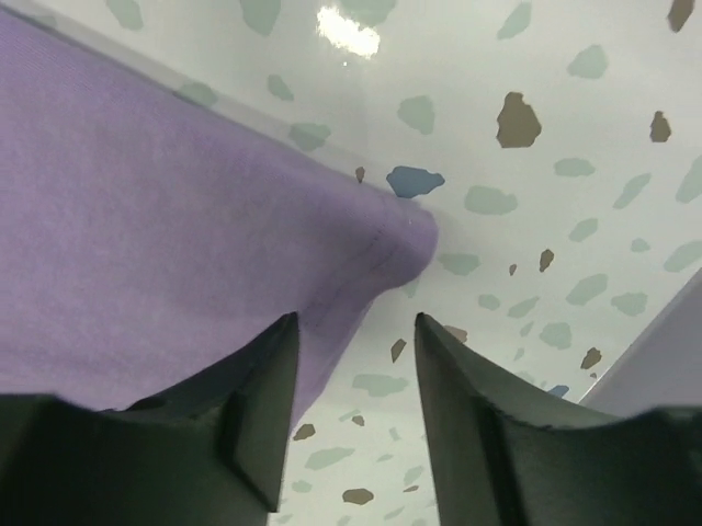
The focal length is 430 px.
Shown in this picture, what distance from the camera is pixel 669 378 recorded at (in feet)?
0.762

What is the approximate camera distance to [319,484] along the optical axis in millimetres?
224

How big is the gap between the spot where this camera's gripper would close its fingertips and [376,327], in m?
0.028

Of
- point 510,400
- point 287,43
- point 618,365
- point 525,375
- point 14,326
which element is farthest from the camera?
point 618,365

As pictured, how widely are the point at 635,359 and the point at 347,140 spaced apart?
0.678 ft

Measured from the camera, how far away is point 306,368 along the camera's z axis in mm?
177

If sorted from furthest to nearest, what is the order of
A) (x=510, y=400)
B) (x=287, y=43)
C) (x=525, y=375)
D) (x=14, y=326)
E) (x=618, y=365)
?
(x=618, y=365) → (x=525, y=375) → (x=14, y=326) → (x=287, y=43) → (x=510, y=400)

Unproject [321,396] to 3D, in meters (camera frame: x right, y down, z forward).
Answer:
(-0.017, 0.056, 0.191)

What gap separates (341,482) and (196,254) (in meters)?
0.151

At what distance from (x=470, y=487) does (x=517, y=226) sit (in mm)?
109

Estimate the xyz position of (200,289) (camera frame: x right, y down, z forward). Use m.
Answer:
(-0.055, 0.007, 0.149)

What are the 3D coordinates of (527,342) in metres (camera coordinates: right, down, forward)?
(0.077, 0.033, 0.198)

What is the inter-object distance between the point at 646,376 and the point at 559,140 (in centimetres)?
16.4

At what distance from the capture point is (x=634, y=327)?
0.206 m

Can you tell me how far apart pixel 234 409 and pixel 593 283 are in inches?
6.59

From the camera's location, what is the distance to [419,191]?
0.486 feet

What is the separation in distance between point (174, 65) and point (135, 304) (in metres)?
0.079

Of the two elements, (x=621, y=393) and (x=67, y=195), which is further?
(x=621, y=393)

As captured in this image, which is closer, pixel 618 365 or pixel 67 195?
pixel 67 195

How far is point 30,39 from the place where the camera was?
10.3cm

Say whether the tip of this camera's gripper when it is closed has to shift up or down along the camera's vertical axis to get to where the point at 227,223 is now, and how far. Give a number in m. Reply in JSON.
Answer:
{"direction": "up", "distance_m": 0.033}

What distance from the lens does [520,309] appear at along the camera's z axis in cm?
18.6

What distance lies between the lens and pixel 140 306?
14.9 cm

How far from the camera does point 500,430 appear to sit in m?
0.062

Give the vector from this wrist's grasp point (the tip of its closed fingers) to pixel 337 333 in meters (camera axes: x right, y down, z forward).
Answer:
(-0.007, 0.007, 0.021)

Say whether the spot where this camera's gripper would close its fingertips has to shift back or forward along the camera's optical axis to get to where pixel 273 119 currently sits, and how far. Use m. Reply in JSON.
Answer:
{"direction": "back", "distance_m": 0.022}

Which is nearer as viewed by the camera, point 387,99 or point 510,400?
point 510,400
